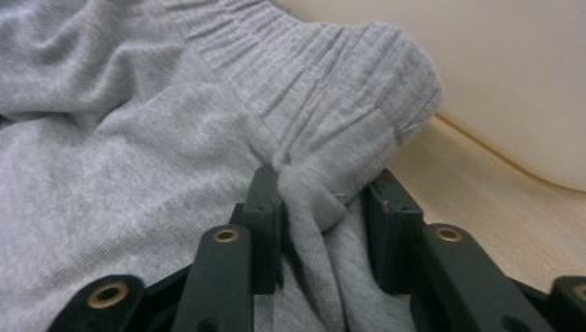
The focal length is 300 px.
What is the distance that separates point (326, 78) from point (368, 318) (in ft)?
0.234

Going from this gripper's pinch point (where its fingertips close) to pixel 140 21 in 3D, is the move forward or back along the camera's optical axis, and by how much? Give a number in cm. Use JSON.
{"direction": "forward", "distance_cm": 2.2}

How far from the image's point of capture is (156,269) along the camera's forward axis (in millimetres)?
86

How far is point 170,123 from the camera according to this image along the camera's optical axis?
105 millimetres

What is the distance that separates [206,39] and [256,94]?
0.039 metres

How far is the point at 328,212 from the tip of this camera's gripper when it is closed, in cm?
2.9

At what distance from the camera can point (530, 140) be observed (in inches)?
4.62

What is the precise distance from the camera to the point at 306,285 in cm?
7.7

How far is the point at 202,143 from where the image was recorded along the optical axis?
0.324ft

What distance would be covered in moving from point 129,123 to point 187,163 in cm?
3.0

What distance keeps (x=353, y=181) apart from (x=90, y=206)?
0.083m

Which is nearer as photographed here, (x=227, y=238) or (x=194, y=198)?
(x=227, y=238)

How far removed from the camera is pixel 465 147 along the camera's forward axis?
0.414ft

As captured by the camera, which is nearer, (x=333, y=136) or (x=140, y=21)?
(x=333, y=136)

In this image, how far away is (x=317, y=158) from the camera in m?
0.086

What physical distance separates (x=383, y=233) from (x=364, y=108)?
3.5cm

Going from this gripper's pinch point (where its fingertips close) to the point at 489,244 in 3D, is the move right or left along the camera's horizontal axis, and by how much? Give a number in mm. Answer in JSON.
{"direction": "right", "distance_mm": 60}

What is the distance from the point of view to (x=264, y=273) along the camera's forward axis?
7.0 cm

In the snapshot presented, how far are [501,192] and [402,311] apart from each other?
69 mm

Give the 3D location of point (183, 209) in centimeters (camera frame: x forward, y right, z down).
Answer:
(9.0, -3.3, 1.3)

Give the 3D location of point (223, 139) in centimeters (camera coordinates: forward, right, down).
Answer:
(10.0, -2.3, -0.9)

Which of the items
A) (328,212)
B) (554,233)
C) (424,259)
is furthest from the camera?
(554,233)

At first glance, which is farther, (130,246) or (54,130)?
(54,130)

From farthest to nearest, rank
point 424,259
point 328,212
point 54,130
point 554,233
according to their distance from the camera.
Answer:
point 54,130, point 554,233, point 328,212, point 424,259

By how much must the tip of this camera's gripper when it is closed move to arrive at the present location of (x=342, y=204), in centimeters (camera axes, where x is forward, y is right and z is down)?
(-2.7, 0.5, 0.4)

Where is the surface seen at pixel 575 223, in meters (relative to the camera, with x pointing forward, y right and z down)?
(0.105, 0.100, 0.020)

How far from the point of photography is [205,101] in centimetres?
11.2
